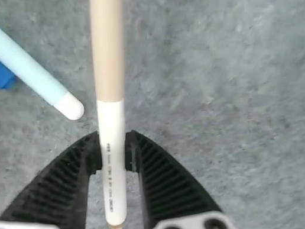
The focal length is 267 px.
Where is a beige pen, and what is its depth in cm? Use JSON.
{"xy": [106, 55], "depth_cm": 10.3}
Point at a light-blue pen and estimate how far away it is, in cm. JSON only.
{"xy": [23, 67], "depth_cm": 13.3}
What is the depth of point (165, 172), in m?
0.103
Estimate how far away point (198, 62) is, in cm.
14.1
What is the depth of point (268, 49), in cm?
14.0
